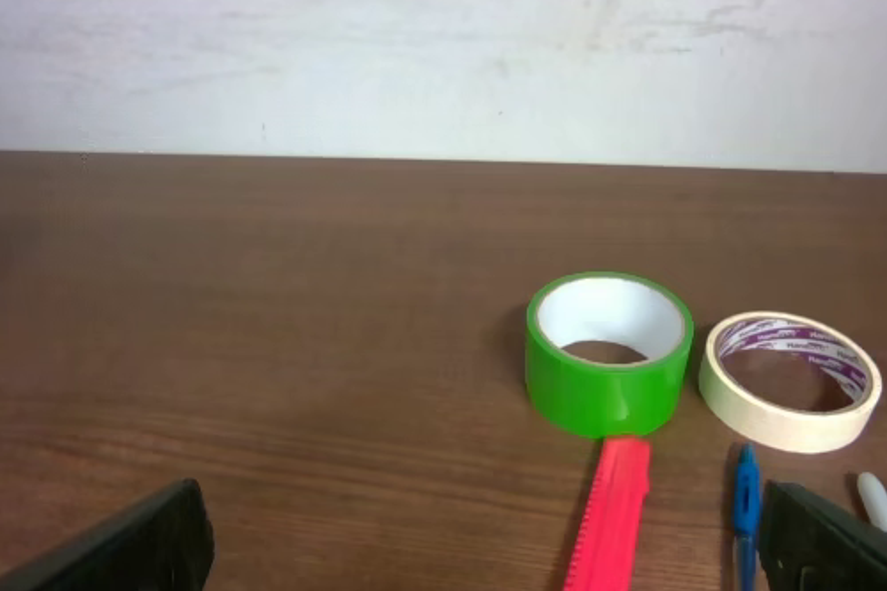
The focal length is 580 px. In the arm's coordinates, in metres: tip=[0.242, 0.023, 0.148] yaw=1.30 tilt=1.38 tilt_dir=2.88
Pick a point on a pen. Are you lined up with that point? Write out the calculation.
Pen: at (747, 480)
Going straight down, the gripper lands: below the image
Gap right in the image ≈ 0.120 m
Gap up in the image ≈ 0.117 m
Image right, in the arm's axes = (cos(yaw), sin(yaw)) = (cos(1.30), sin(1.30)) = (0.267, 0.964)
Image up, in the arm's axes = (-sin(yaw), cos(yaw)) = (-0.964, 0.267)
Move = gap right · image right + gap up · image up = 0.120 · (0.267, 0.964) + 0.117 · (-0.964, 0.267) = (-0.081, 0.147) m
Goal = tip + move = (0.242, 0.023) + (-0.081, 0.147) = (0.161, 0.170) m
Length of the move = √((-0.081)² + 0.147²) = 0.168 m
Lined up (within 0.02 m)? 0.168 ≥ 0.02, so no
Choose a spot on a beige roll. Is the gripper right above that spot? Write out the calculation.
Beige roll: at (790, 430)
Going straight down, the gripper lands: below the image
Gap right in the image ≈ 0.149 m
Gap up in the image ≈ 0.142 m
Image right, in the arm's axes = (cos(yaw), sin(yaw)) = (cos(1.30), sin(1.30)) = (0.267, 0.964)
Image up, in the arm's axes = (-sin(yaw), cos(yaw)) = (-0.964, 0.267)
Move = gap right · image right + gap up · image up = 0.149 · (0.267, 0.964) + 0.142 · (-0.964, 0.267) = (-0.097, 0.182) m
Goal = tip + move = (0.242, 0.023) + (-0.097, 0.182) = (0.145, 0.205) m
Length of the move = √((-0.097)² + 0.182²) = 0.206 m
Lined up (within 0.02 m)? 0.206 ≥ 0.02, so no
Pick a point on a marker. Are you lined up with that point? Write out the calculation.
Marker: at (873, 494)
Going straight down, the gripper lands: below the image
Gap right in the image ≈ 0.176 m
Gap up in the image ≈ 0.108 m
Image right, in the arm's axes = (cos(yaw), sin(yaw)) = (cos(1.30), sin(1.30)) = (0.267, 0.964)
Image up, in the arm's axes = (-sin(yaw), cos(yaw)) = (-0.964, 0.267)
Move = gap right · image right + gap up · image up = 0.176 · (0.267, 0.964) + 0.108 · (-0.964, 0.267) = (-0.057, 0.198) m
Goal = tip + move = (0.242, 0.023) + (-0.057, 0.198) = (0.185, 0.221) m
Length of the move = √((-0.057)² + 0.198²) = 0.206 m
Lined up (within 0.02 m)? 0.206 ≥ 0.02, so no
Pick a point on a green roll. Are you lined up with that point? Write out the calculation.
Green roll: at (602, 398)
Going straight down, the gripper lands: below the image
Gap right in the image ≈ 0.054 m
Gap up in the image ≈ 0.151 m
Image right, in the arm's axes = (cos(yaw), sin(yaw)) = (cos(1.30), sin(1.30)) = (0.267, 0.964)
Image up, in the arm's axes = (-sin(yaw), cos(yaw)) = (-0.964, 0.267)
Move = gap right · image right + gap up · image up = 0.054 · (0.267, 0.964) + 0.151 · (-0.964, 0.267) = (-0.131, 0.092) m
Goal = tip + move = (0.242, 0.023) + (-0.131, 0.092) = (0.111, 0.115) m
Length of the move = √((-0.131)² + 0.092²) = 0.160 m
Lined up (within 0.02 m)? 0.160 ≥ 0.02, so no
